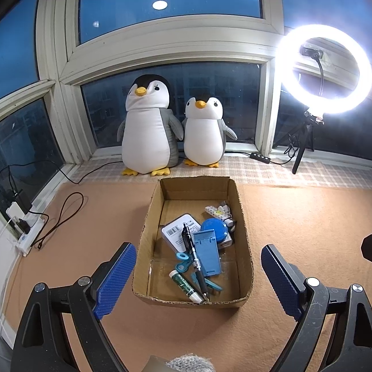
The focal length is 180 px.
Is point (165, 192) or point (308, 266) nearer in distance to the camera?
point (308, 266)

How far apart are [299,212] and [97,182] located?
0.740m

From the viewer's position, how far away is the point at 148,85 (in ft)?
1.752

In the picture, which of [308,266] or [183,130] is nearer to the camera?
[308,266]

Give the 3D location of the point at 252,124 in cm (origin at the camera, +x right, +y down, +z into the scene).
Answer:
(27.2, -25.6, 65.2)

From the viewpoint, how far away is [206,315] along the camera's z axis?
0.805 feet

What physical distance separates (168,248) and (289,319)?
28.8cm

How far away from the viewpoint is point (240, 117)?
64.3 cm

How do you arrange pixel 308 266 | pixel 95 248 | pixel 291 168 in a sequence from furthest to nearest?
pixel 291 168 > pixel 95 248 > pixel 308 266

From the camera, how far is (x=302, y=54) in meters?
0.335

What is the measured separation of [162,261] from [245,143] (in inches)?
23.55

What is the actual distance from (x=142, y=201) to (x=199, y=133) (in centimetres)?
28.8

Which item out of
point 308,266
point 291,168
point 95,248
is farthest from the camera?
point 291,168

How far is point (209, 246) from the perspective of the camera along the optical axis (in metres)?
0.317

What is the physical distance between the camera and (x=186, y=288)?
0.263 metres

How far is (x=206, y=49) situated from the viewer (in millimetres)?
413

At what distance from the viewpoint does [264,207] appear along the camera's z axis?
0.431 meters

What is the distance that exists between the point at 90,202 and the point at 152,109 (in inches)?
15.69

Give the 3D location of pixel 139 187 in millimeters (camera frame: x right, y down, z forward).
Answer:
(-160, 6, 589)

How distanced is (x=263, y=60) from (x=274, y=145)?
1.131 feet

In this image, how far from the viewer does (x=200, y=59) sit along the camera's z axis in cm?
47.9

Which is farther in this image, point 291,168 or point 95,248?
point 291,168

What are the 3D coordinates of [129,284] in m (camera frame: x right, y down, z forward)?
(-0.121, 0.203, 0.306)
